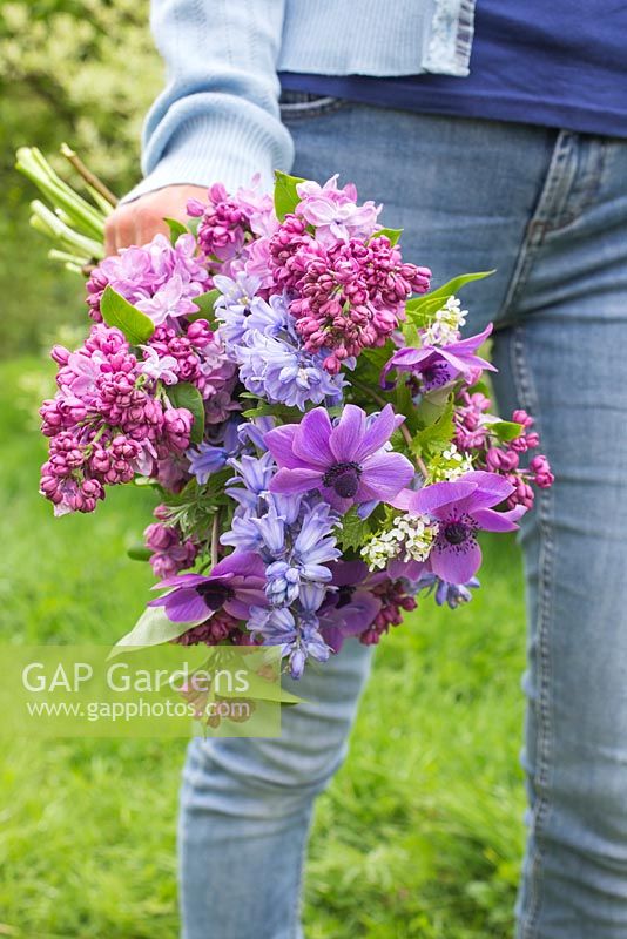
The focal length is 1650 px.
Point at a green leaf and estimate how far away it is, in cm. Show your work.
Location: (439, 297)
Edge pixels: (408, 317), (493, 270)
Apparent size = √((493 − 408)² + (317 − 270)²) = 97 px
Real size ≈ 5.5 cm
Depth = focal length × real size / apparent size = 1650 × 5.5 / 97 = 93.6 cm
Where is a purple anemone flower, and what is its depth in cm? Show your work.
Location: (339, 457)
Edge pixels: (270, 452), (410, 463)
Apparent size = √((410 − 270)² + (463 − 452)²) = 140 px
Real size ≈ 7.5 cm
Depth = focal length × real size / apparent size = 1650 × 7.5 / 140 = 88.4 cm
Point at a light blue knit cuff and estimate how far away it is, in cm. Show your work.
Location: (217, 152)
Edge pixels: (122, 200), (289, 136)
Apparent size = √((289 − 122)² + (200 − 136)²) = 179 px
Real size ≈ 11.5 cm
Depth = focal length × real size / apparent size = 1650 × 11.5 / 179 = 106.0 cm
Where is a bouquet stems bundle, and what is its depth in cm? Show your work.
Location: (282, 418)
Edge pixels: (28, 150), (456, 606)
Apparent size = √((456 − 28)² + (606 − 150)²) = 625 px
Real size ≈ 34.4 cm
Depth = focal length × real size / apparent size = 1650 × 34.4 / 625 = 90.8 cm
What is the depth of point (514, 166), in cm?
111.9
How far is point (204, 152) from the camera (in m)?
1.064
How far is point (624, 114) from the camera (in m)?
1.091
